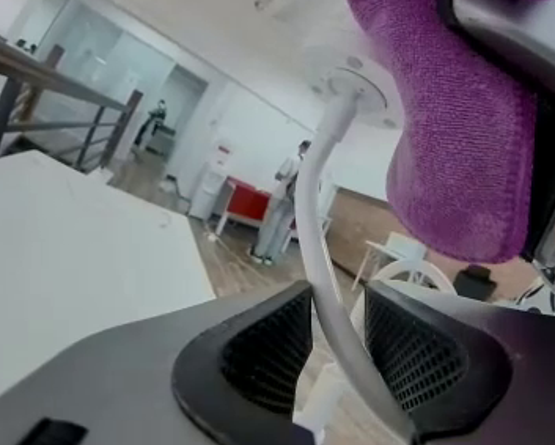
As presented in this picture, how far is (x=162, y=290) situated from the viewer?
50.0cm

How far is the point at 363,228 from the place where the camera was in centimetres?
430.8

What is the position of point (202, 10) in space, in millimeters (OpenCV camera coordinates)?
(-1469, -3326, 2992)

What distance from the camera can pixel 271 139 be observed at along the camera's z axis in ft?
14.266

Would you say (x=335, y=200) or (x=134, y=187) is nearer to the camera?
(x=134, y=187)

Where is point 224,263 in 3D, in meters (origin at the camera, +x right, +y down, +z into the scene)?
(-0.609, 0.469, 2.829)

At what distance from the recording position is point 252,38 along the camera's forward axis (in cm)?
344.5

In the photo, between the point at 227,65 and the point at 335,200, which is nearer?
the point at 227,65

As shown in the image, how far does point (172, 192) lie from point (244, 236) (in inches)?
67.53

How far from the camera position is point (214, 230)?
3.759 m

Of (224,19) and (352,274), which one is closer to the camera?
(224,19)

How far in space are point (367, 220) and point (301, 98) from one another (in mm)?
2725

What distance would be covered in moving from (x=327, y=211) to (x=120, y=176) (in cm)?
395.9

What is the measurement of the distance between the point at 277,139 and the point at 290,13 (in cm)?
229.3

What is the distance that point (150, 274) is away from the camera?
0.527 m

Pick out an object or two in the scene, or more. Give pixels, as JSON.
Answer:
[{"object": "cloth", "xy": [456, 79]}, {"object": "thin white cord", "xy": [308, 224]}]

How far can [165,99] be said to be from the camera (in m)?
5.335

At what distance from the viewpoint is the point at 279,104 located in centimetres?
411.4
